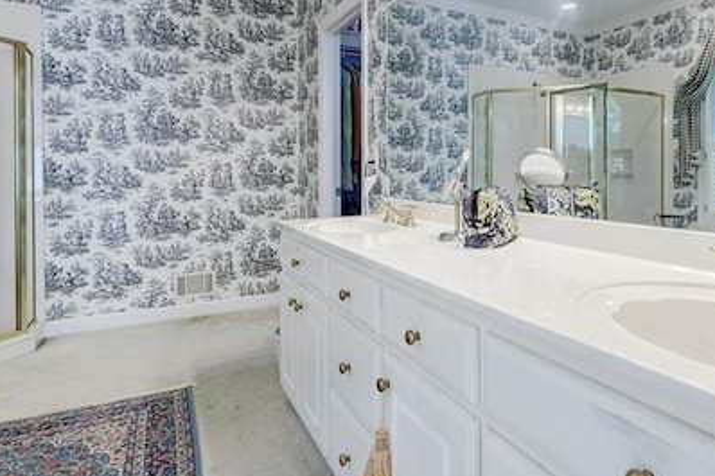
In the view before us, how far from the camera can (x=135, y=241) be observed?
11.6ft

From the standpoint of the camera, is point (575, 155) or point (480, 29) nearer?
point (575, 155)

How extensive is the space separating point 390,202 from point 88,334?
2.27m

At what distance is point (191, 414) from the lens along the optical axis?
86.7 inches

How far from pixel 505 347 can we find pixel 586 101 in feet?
2.73

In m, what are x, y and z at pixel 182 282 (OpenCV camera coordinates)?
(-1.20, 0.29, 3.65)

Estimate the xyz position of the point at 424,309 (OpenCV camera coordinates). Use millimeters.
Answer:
(142, 140, 973)

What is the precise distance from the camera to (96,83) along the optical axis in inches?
130

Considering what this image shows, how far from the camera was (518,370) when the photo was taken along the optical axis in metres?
0.72

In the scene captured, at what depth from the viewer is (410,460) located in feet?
3.50

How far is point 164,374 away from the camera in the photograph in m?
2.66

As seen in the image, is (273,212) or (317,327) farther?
(273,212)

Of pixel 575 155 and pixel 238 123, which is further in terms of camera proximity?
pixel 238 123

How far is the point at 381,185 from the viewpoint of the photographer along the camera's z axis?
2.46m

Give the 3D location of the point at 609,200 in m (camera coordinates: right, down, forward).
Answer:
(0.67, -0.10, 1.18)

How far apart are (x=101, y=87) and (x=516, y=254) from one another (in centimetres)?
310

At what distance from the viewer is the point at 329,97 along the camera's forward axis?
10.5ft

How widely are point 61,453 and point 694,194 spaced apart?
2.19m

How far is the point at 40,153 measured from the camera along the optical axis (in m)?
3.25

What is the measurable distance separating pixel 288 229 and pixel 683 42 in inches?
60.1

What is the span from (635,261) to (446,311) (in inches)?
20.9

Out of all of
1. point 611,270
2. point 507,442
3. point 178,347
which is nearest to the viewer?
point 507,442

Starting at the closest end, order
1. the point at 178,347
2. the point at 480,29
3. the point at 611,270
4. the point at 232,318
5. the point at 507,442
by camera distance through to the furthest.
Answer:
the point at 507,442 < the point at 611,270 < the point at 480,29 < the point at 178,347 < the point at 232,318
